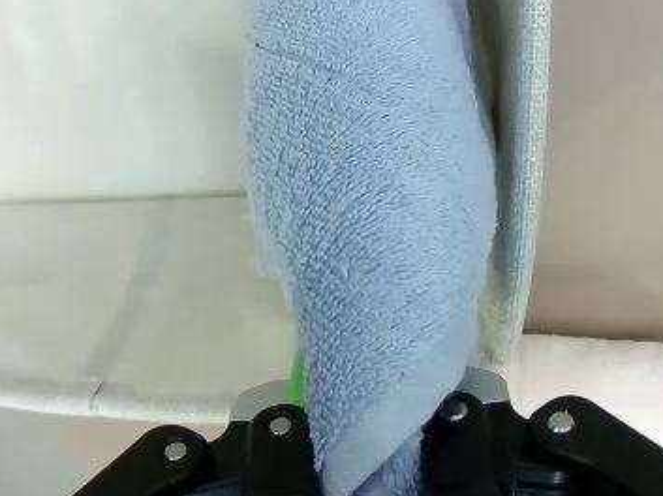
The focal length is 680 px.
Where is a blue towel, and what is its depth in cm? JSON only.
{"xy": [370, 151], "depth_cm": 11.5}
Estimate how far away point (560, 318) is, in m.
0.359
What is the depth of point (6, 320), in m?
0.259
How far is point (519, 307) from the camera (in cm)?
18.7
